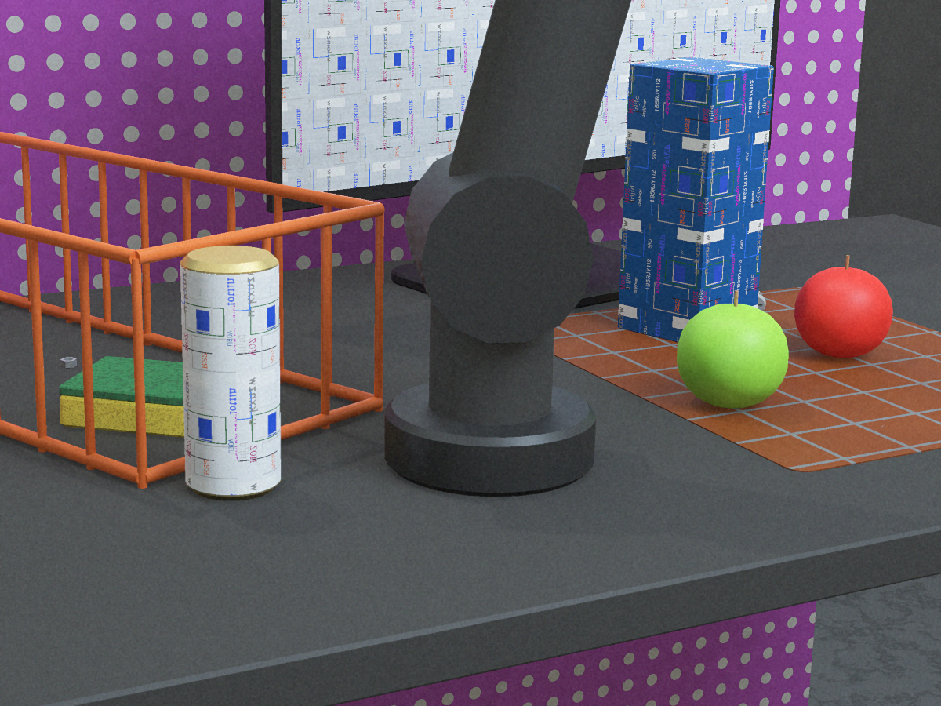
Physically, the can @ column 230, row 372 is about 0.14 m in length.
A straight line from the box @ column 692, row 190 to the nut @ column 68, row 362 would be 0.46 m long.
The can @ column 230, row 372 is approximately 0.05 m in width.
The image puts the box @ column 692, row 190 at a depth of 1.27 m.
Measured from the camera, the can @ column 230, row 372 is 0.94 m away.
